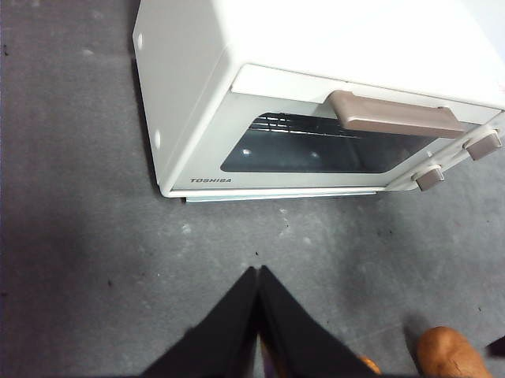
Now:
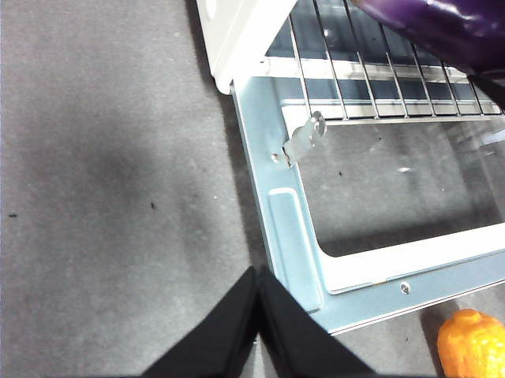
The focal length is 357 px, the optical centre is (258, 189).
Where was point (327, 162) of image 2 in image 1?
[247, 245]
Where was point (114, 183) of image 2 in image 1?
[81, 267]
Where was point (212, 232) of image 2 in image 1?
[155, 302]
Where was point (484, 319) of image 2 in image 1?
hidden
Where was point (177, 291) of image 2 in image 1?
[126, 349]
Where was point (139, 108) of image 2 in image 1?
[103, 209]
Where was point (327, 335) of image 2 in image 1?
on the gripper
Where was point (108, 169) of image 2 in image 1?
[77, 257]
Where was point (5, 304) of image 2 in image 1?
out of view
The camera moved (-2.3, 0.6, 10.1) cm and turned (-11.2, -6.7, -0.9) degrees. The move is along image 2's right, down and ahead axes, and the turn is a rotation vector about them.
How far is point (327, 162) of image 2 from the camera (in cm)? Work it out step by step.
Match in image 1: (247, 245)
Lens distortion: small
With the camera's turn undone = (247, 245) rotated by (11.2, 6.7, 0.9) degrees = (289, 175)
Shift in x = 289 - 327 = -38 px
Pixels from centre = 289 - 258 = 31 px
Depth = (focal length · move right - pixels from centre · move ahead) / shift = (357 · (-2.3) - 31 · 10.1) / (-38) = (-821.1 - 313.1) / (-38) = -1134.2 / (-38) = 29.8 cm
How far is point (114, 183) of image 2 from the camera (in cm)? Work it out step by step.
Match in image 1: (81, 267)
Lens distortion: small
With the camera's turn undone = (81, 267) rotated by (11.2, 6.7, 0.9) degrees = (133, 192)
Shift in x = 133 - 114 = 19 px
Pixels from centre = 133 - 258 = -125 px
Depth = (focal length · move right - pixels from centre · move ahead) / shift = (357 · (-2.3) - (-125) · 10.1) / 19 = (-821.1 - (-1262.5)) / 19 = 441.4 / 19 = 23.2 cm
